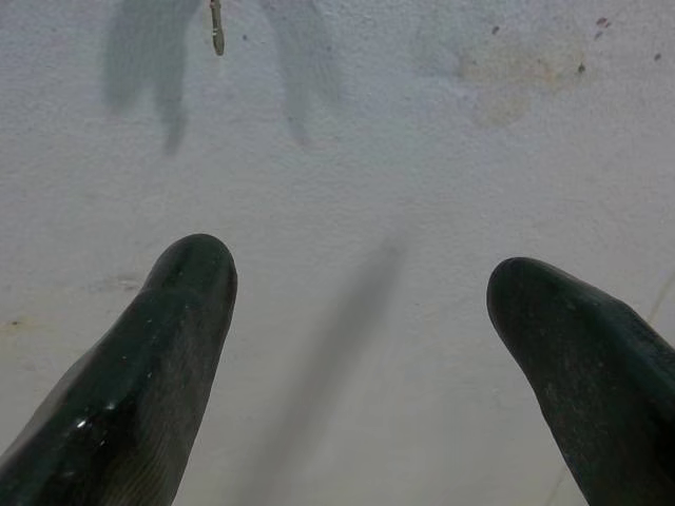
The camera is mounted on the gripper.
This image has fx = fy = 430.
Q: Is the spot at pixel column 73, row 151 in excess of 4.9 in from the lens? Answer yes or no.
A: yes
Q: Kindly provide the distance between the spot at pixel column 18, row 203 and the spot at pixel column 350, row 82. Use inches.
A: Best guess: 8.2 in.
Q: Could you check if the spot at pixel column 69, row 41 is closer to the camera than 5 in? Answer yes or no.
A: no
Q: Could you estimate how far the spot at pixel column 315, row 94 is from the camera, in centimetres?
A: It's about 25.3 cm away.
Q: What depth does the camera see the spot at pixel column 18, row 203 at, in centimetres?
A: 25.0 cm or so.
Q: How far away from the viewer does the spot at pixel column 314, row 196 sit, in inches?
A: Maybe 11.4 in.
